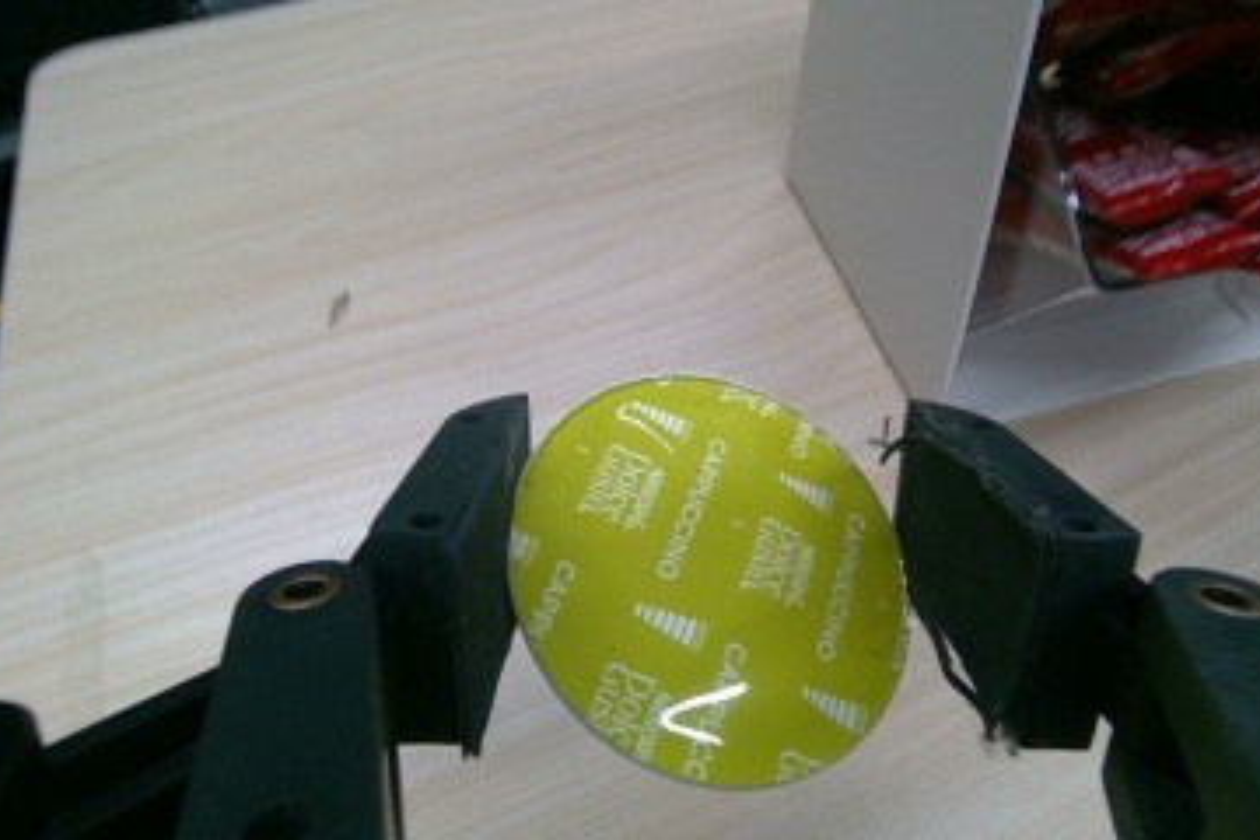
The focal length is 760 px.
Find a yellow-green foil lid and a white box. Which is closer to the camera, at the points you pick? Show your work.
Yellow-green foil lid: pixel (708, 589), depth ≈ 8.9 cm
White box: pixel (915, 64), depth ≈ 19.0 cm
Depths: 8.9 < 19.0
Closer to the camera: yellow-green foil lid
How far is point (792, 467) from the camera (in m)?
0.098
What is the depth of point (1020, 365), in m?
0.239
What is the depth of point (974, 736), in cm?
18.0
